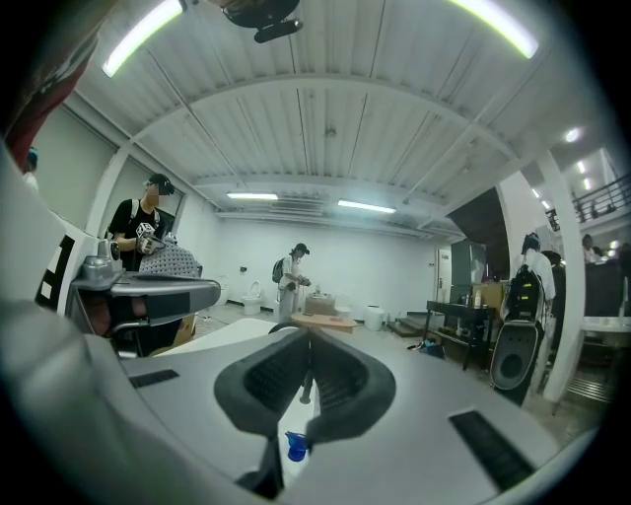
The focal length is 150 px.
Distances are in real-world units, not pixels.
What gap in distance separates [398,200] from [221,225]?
4617mm

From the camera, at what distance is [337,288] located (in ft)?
11.857

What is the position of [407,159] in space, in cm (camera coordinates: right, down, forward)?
(134.2, -136.7, 173.0)

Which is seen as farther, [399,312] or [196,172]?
[399,312]

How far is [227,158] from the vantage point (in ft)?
6.849

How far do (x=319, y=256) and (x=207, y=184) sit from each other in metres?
3.050

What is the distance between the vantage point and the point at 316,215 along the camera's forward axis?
11.492ft

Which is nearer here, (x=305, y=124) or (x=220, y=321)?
(x=305, y=124)

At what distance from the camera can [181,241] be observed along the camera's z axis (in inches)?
105.23

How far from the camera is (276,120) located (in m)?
1.442

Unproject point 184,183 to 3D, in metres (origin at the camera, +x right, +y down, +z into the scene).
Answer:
(-2.868, -1.548, 2.486)

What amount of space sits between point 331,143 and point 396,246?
10.114ft

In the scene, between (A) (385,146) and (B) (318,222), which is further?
(B) (318,222)

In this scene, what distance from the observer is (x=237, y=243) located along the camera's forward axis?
12.717ft

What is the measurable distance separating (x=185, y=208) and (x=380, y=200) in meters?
4.202

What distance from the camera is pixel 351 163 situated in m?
2.061

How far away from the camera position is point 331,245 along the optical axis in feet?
12.385
